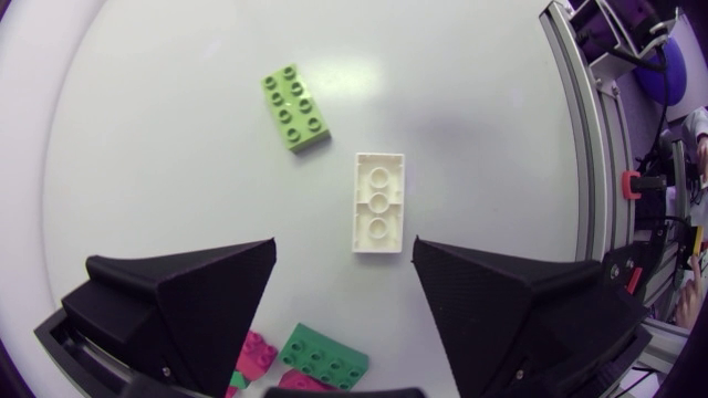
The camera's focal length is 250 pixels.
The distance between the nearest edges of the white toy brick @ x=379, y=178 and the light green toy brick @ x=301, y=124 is 0.025 m.
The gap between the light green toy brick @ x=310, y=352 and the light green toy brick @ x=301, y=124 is 0.126 m.
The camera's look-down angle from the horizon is 88°.
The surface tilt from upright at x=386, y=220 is 83°.
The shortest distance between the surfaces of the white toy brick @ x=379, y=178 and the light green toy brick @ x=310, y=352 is 0.071 m.
